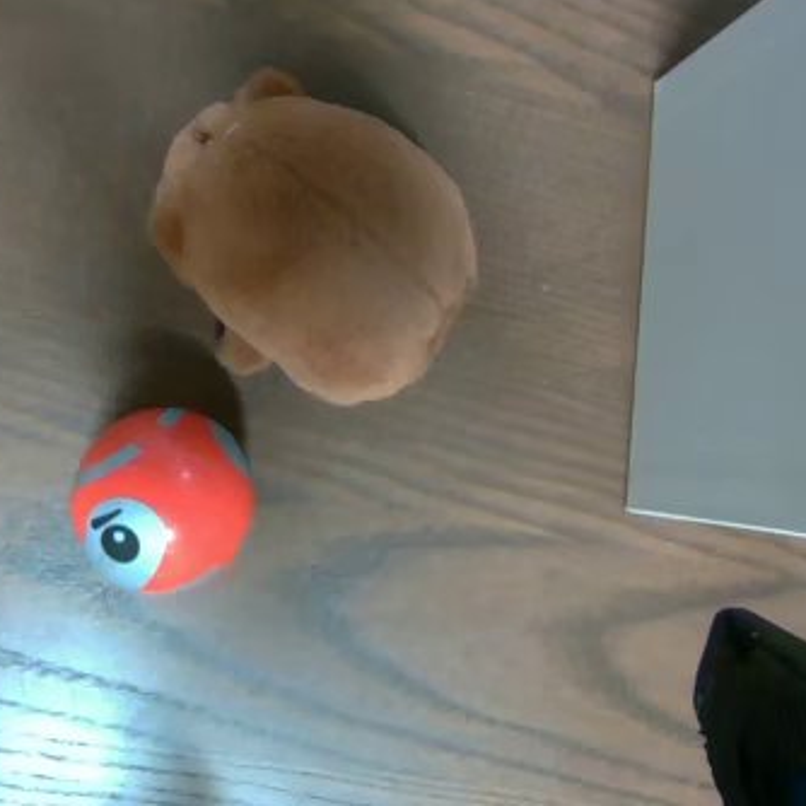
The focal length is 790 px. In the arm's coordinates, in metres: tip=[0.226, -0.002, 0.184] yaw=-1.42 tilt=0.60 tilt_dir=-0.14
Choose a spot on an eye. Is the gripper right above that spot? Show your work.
Eye: at (126, 539)
Spot straight below the gripper: (221, 539)
Offset right in the image ~ -0.028 m
Offset up in the image ~ 0.000 m
Image right, in the arm's axes = (cos(yaw), sin(yaw)) = (cos(-1.42), sin(-1.42)) = (0.150, -0.989)
Image up, in the arm's axes = (-sin(yaw), cos(yaw)) = (0.989, 0.150)
Move = offset right * image right + offset up * image up = -0.028 * (0.150, -0.989) + 0.000 * (0.989, 0.150) = (-0.004, 0.028) m
Goal = tip + move = (0.226, -0.002) + (-0.004, 0.028) = (0.222, 0.026) m
Length of the move = sqrt((-0.004)**2 + 0.028**2) = 0.028 m
Lined up (within 0.02 m)? 0.028 >= 0.02, so no
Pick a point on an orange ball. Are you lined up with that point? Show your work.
Orange ball: at (162, 495)
Spot straight below the gripper: (221, 539)
Offset right in the image ~ -0.018 m
Offset up in the image ~ 0.013 m
Image right, in the arm's axes = (cos(yaw), sin(yaw)) = (cos(-1.42), sin(-1.42)) = (0.150, -0.989)
Image up, in the arm's axes = (-sin(yaw), cos(yaw)) = (0.989, 0.150)
Move = offset right * image right + offset up * image up = -0.018 * (0.150, -0.989) + 0.013 * (0.989, 0.150) = (0.010, 0.020) m
Goal = tip + move = (0.226, -0.002) + (0.010, 0.020) = (0.236, 0.018) m
Length of the move = sqrt(0.010**2 + 0.020**2) = 0.022 m
Lined up (within 0.02 m)? 0.022 >= 0.02, so no
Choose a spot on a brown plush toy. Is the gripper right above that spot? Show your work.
Brown plush toy: at (307, 218)
Spot straight below the gripper: (221, 539)
Offset right in the image ~ 0.020 m
Offset up in the image ~ 0.093 m
Image right, in the arm's axes = (cos(yaw), sin(yaw)) = (cos(-1.42), sin(-1.42)) = (0.150, -0.989)
Image up, in the arm's axes = (-sin(yaw), cos(yaw)) = (0.989, 0.150)
Move = offset right * image right + offset up * image up = 0.020 * (0.150, -0.989) + 0.093 * (0.989, 0.150) = (0.095, -0.006) m
Goal = tip + move = (0.226, -0.002) + (0.095, -0.006) = (0.321, -0.008) m
Length of the move = sqrt(0.095**2 + (-0.006)**2) = 0.095 m
Lined up (within 0.02 m)? 0.095 >= 0.02, so no
